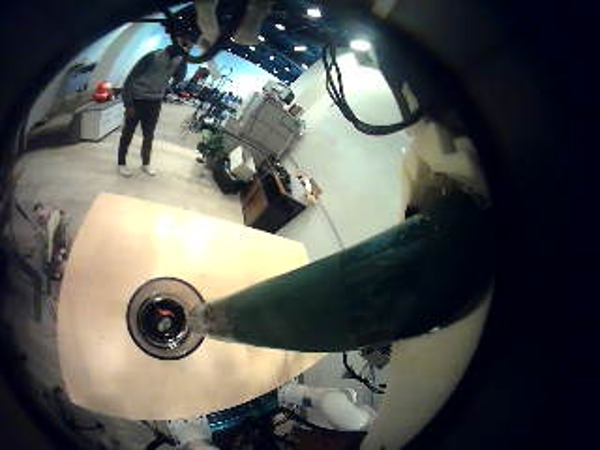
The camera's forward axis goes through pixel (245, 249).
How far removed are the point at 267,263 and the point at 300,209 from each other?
3.862 ft

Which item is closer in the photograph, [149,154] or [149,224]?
[149,224]

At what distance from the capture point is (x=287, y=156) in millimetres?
1925

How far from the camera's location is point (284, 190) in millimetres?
1389

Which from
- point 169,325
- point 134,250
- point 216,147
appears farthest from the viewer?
point 216,147

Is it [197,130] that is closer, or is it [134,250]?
[134,250]

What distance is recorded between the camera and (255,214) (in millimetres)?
1665

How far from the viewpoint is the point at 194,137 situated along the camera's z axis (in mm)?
2320

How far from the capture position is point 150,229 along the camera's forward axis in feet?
1.427

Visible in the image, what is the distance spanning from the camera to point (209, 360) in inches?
13.74

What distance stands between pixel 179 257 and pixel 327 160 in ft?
6.030

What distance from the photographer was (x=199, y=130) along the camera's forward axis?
2.514 m

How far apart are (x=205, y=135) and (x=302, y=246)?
159.2 cm

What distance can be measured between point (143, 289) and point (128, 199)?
1.479 ft

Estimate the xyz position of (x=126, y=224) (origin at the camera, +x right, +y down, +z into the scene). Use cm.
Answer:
(-40.6, -8.7, 38.8)

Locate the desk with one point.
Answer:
(113, 254)

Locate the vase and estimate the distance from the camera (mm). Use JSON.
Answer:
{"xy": [165, 317], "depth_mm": 257}

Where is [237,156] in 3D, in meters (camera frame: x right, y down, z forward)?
(-0.099, -1.241, 1.657)

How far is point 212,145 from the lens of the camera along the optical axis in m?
1.398
